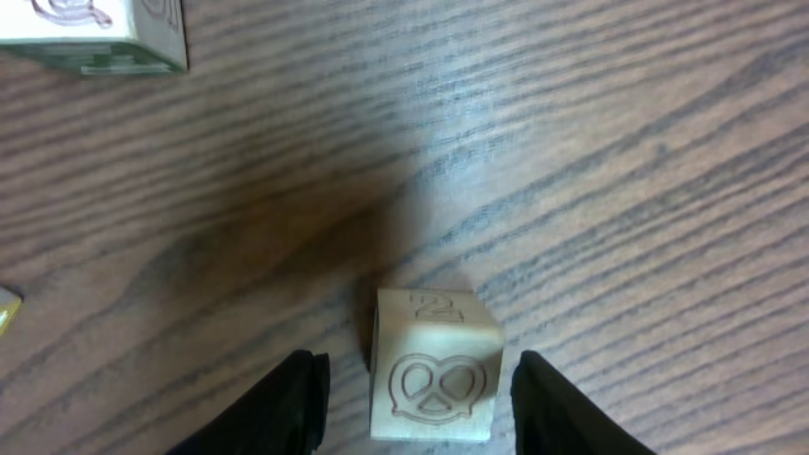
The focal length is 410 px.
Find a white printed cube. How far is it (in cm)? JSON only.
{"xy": [439, 336], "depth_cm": 9.6}
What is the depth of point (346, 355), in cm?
12.7
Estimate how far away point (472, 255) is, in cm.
12.5
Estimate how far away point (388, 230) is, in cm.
12.3
